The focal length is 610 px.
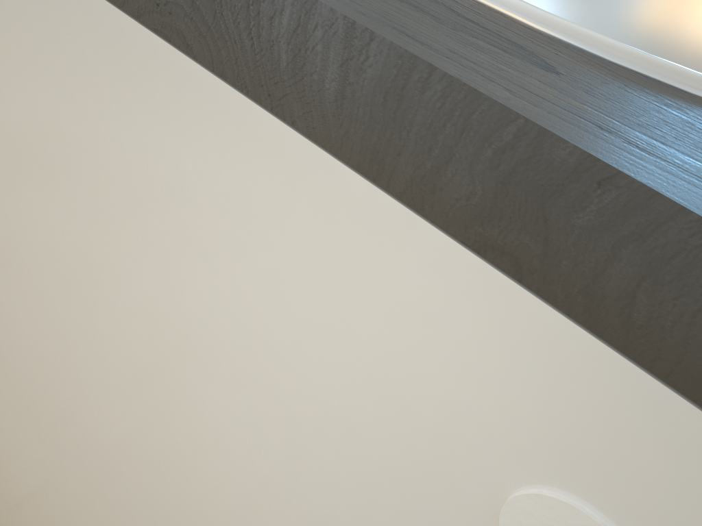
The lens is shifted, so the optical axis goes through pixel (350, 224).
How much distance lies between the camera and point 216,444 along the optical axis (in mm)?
302

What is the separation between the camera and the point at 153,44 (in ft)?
0.72

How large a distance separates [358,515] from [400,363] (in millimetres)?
88

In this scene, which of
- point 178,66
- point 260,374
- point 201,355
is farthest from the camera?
point 201,355

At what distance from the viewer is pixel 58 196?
1.03ft

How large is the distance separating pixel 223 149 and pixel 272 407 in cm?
11

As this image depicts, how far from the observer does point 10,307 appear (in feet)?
1.39

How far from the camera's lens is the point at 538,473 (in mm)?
179

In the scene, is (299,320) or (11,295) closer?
(299,320)

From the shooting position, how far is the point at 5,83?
12.0 inches

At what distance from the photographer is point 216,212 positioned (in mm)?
232

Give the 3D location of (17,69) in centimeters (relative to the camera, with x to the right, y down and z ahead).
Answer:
(-16, -7, 29)

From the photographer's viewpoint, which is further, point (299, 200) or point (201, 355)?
point (201, 355)

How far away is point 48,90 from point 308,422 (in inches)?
7.5

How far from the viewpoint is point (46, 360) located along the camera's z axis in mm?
418

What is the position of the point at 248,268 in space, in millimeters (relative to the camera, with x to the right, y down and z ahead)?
(-39, 17, 232)

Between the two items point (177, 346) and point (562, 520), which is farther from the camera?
point (177, 346)

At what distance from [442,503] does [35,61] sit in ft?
0.83

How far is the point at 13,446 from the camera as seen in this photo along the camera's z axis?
0.57 metres

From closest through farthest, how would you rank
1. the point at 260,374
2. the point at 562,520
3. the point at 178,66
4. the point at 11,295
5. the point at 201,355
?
the point at 562,520 < the point at 178,66 < the point at 260,374 < the point at 201,355 < the point at 11,295

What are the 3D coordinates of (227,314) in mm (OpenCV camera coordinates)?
(-52, 38, 253)

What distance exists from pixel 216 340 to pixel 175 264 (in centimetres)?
4
